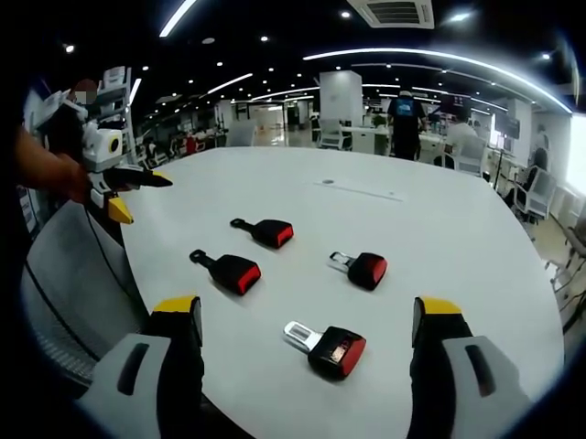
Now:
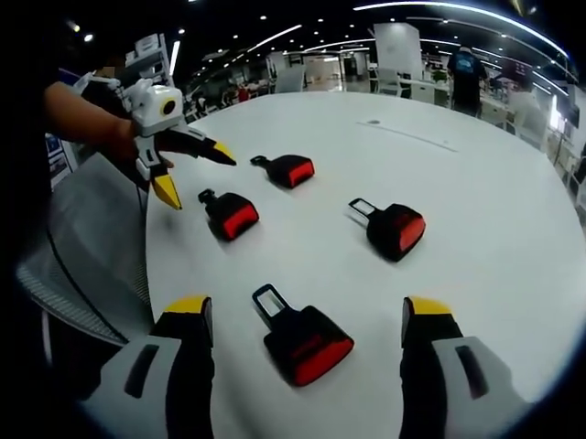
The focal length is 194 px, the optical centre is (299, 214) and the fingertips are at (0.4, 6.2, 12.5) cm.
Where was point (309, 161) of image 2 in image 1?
[290, 225]
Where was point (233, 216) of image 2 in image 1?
[243, 275]
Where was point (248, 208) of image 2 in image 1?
[254, 268]
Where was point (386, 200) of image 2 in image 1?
[354, 250]
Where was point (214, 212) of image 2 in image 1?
[220, 272]
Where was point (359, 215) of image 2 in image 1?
[339, 264]
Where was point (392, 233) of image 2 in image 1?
[367, 274]
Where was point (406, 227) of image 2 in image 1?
[375, 267]
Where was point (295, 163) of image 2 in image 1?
[280, 228]
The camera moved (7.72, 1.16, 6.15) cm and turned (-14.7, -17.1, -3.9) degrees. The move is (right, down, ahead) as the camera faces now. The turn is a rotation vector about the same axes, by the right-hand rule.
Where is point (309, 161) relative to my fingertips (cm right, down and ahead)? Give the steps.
Match in image 1: (290, 225)
Lens distortion: small
Corrected for the turn = (290, 225) rotated by (14.7, 17.1, 3.9) degrees = (351, 175)
Shift in x = 351 - 309 = 42 px
Pixels from centre = 351 - 299 = 52 px
Depth = (focal length * move right - pixels from centre * move ahead) / shift = (194 * 7.72 - 52 * 6.15) / 42 = (1497.68 - 319.8) / 42 = 1177.88 / 42 = 28.0 cm
Right of the camera ~ 1.6 cm
Down from the camera ~ -8.0 cm
From the fingertips = (right, down, depth) - fingertips = (1.6, -8.0, 28.0) - (0.4, 6.2, 12.5) = (1.2, -14.2, 15.5) cm
Between the fingers? no
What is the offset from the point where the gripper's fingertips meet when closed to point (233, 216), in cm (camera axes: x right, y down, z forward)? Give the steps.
Match in image 1: (243, 275)
Lens distortion: small
Corrected for the turn = (243, 275) rotated by (14.7, 17.1, 3.9) degrees = (302, 220)
Shift in x = 302 - 233 = 69 px
Pixels from centre = 302 - 299 = 3 px
Depth = (focal length * move right - pixels from centre * move ahead) / shift = (194 * 7.72 - 3 * 6.15) / 69 = (1497.68 - 18.45) / 69 = 1479.23 / 69 = 21.4 cm
Right of the camera ~ -7.6 cm
Down from the camera ~ 0.2 cm
From the fingertips = (right, down, depth) - fingertips = (-7.6, 0.2, 21.4) - (0.4, 6.2, 12.5) = (-8.0, -6.0, 8.9) cm
Between the fingers? no
